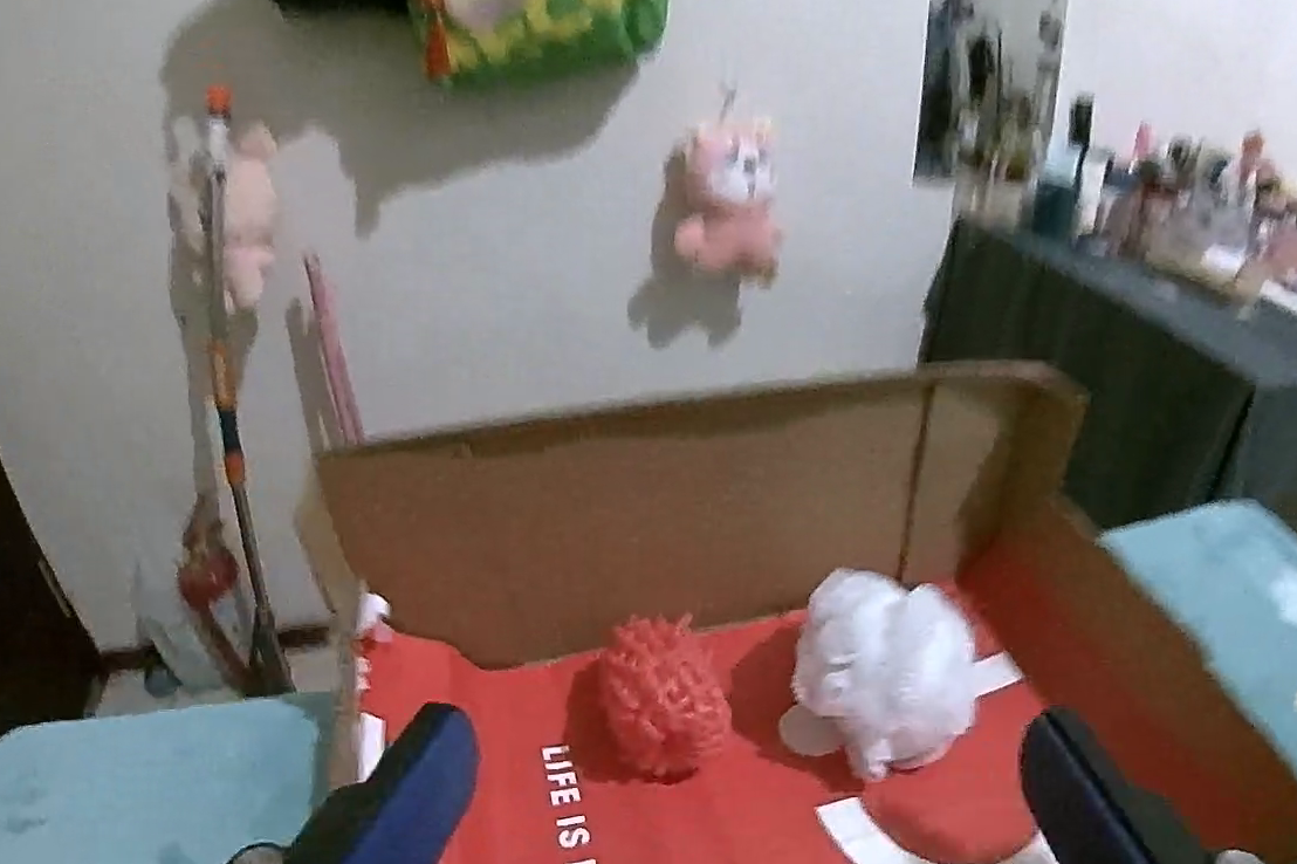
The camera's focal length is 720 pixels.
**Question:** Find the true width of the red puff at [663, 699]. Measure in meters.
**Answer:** 0.047 m

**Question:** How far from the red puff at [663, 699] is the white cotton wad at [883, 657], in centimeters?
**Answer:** 8.9 cm

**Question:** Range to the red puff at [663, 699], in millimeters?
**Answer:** 267 mm

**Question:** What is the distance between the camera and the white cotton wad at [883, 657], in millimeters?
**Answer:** 283 mm

